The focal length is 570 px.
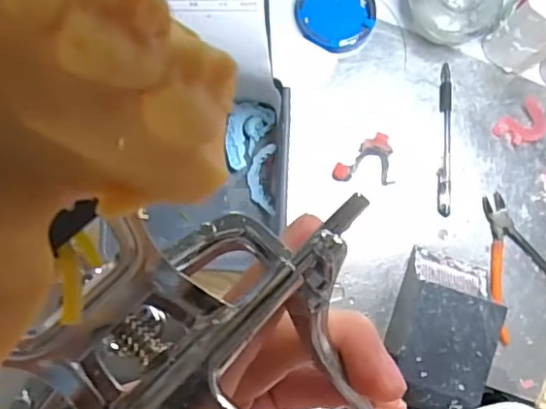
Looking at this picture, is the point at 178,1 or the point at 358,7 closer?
the point at 178,1

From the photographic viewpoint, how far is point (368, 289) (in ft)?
1.874

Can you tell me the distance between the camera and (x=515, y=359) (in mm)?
564

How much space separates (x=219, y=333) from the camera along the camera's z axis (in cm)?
12.3

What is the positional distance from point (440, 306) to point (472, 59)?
0.905 feet

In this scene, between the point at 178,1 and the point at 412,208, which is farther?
the point at 412,208

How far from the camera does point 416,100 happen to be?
1.936 feet

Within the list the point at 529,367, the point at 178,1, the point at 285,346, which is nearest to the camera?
the point at 285,346

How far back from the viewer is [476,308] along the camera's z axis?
486 mm

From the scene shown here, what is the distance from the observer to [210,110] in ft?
0.237

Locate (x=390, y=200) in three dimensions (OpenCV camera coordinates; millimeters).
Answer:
(123, -4, 579)

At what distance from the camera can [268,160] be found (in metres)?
0.571

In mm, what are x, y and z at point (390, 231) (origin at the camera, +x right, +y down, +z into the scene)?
(123, 28, 579)

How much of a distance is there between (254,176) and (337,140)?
0.303ft

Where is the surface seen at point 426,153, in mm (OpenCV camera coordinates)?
(161, -53, 583)

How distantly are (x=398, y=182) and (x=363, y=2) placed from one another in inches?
7.52

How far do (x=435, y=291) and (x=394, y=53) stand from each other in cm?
25.8

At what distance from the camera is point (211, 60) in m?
0.070

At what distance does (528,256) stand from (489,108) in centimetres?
16.3

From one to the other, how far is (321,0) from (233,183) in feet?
0.694

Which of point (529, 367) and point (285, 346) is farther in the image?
point (529, 367)

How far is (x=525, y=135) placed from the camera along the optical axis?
57.9 centimetres

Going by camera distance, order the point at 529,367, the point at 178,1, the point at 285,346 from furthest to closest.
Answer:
1. the point at 529,367
2. the point at 178,1
3. the point at 285,346
